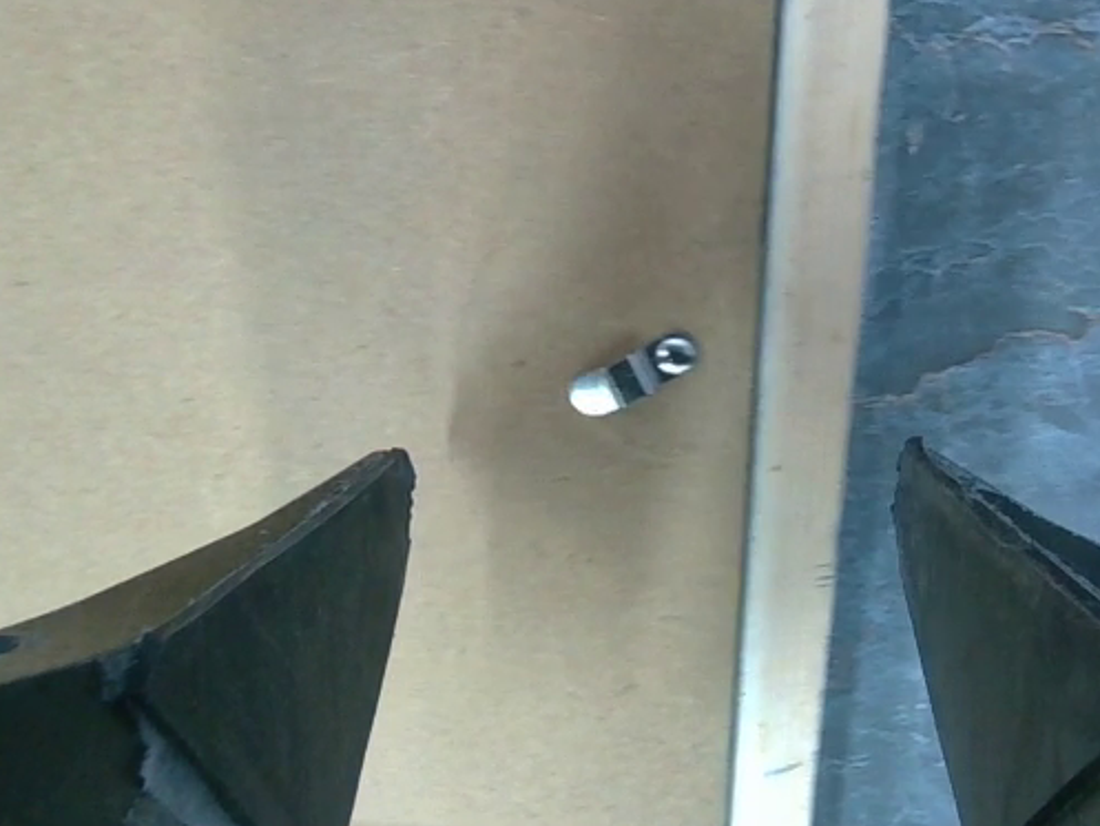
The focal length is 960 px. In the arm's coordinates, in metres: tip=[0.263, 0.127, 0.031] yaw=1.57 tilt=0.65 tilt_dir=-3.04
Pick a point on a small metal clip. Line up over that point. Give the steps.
Small metal clip: pixel (616, 386)
Spot straight below the gripper: (662, 423)
Offset right in the picture: about -0.008 m
Offset up in the picture: about 0.009 m
Picture right, in the arm's axes = (cos(yaw), sin(yaw)) = (cos(1.57), sin(1.57)) = (0.001, 1.000)
Picture up, in the arm's axes = (-sin(yaw), cos(yaw)) = (-1.000, 0.001)
Move = offset right * picture right + offset up * picture up = -0.008 * (0.001, 1.000) + 0.009 * (-1.000, 0.001) = (-0.009, -0.008) m
Target = tip + move = (0.263, 0.127) + (-0.009, -0.008) = (0.254, 0.119) m
Distance to move = sqrt((-0.009)^2 + (-0.008)^2) = 0.012 m
Lined up before moving (within 0.02 m)? 0.012 < 0.02, so yes
